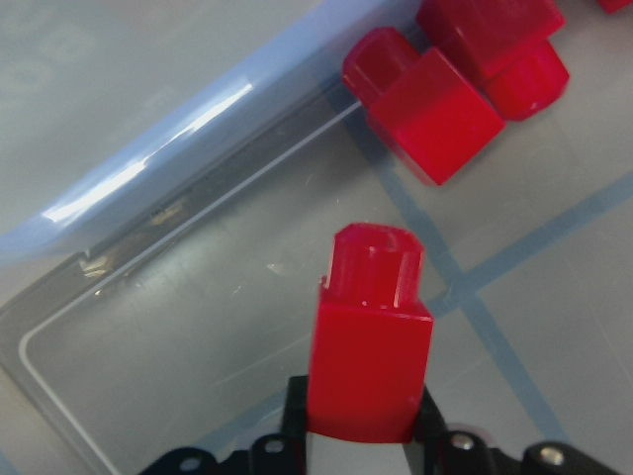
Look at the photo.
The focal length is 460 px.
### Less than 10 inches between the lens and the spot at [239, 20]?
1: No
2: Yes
2: Yes

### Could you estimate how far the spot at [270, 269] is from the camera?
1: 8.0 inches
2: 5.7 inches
1: 8.0 inches

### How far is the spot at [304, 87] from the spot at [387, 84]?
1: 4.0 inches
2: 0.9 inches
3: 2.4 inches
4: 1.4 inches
4: 1.4 inches

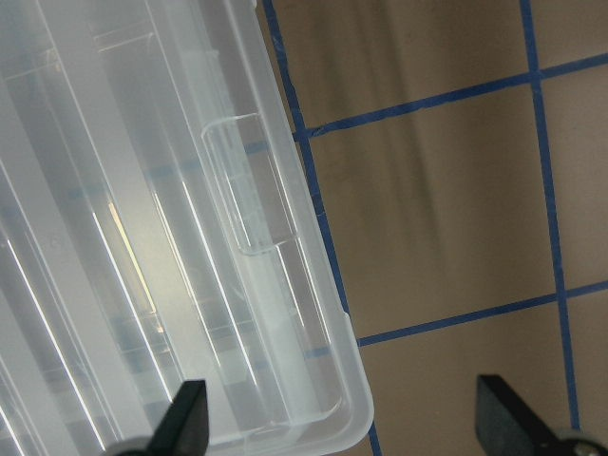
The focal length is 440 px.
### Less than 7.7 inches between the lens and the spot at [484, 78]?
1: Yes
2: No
2: No

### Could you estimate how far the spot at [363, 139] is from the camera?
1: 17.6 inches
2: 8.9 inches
1: 17.6 inches

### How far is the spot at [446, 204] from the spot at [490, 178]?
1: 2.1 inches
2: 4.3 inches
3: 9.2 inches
1: 2.1 inches

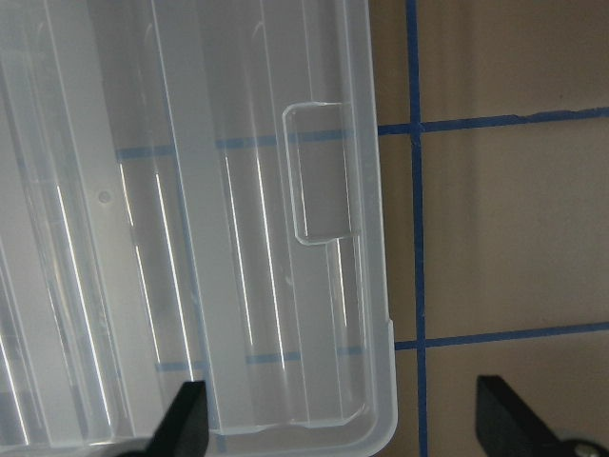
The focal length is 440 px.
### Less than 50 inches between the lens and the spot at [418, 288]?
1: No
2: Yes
2: Yes

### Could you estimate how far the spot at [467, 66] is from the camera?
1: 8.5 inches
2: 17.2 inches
2: 17.2 inches

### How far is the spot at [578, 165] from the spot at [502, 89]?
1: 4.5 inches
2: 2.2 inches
1: 4.5 inches

